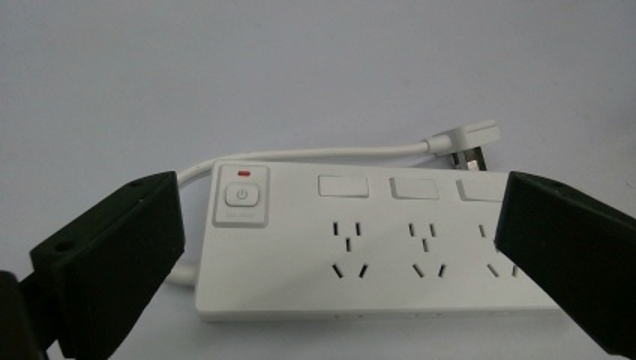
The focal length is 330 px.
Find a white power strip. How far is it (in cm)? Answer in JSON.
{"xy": [338, 242], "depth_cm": 17.5}
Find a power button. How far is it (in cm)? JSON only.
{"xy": [242, 191], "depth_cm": 18.0}
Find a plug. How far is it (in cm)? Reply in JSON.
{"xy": [468, 137], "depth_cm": 21.2}
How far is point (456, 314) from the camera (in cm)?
17.4
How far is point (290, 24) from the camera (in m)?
0.297
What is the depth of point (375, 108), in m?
0.259
